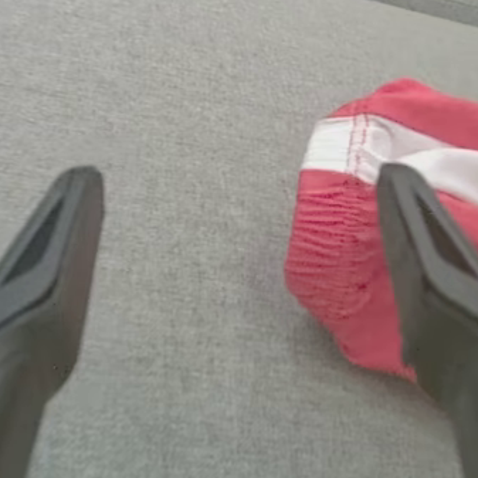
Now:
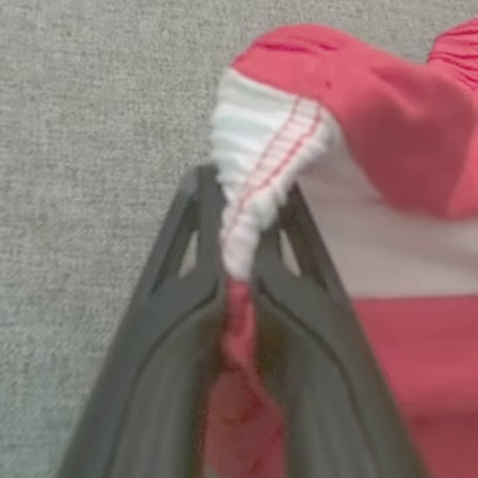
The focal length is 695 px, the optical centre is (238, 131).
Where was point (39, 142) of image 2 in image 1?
[219, 183]
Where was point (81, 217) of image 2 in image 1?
[249, 227]
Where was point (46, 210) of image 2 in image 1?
[227, 221]
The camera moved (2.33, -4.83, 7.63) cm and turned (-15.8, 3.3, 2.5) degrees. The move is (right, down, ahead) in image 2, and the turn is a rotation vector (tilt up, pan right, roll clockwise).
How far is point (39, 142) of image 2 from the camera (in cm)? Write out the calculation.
Same point in image 1: (219, 183)
Lens distortion: small
With the camera's turn undone = (219, 183) rotated by (15.8, -3.3, -2.5) degrees = (176, -9)
Parallax in y = -9 − 142 = -151 px
Pixels from centre = -9 − 131 = -140 px
Depth = (focal length × move down − pixels from centre × move ahead) ÷ parallax = (695 × (-4.83) − (-140) × 7.63) ÷ (-151) = (-3356.85 − (-1068.2)) ÷ (-151) = -2288.65 ÷ (-151) = 15.2 cm
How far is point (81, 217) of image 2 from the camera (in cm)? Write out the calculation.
Same point in image 1: (249, 227)
Lens distortion: small
With the camera's turn undone = (249, 227) rotated by (15.8, -3.3, -2.5) degrees = (209, 34)
Parallax in y = 34 − 217 = -183 px
Pixels from centre = 34 − 131 = -97 px
Depth = (focal length × move down − pixels from centre × move ahead) ÷ parallax = (695 × (-4.83) − (-97) × 7.63) ÷ (-183) = (-3356.85 − (-740.11)) ÷ (-183) = -2616.74 ÷ (-183) = 14.3 cm
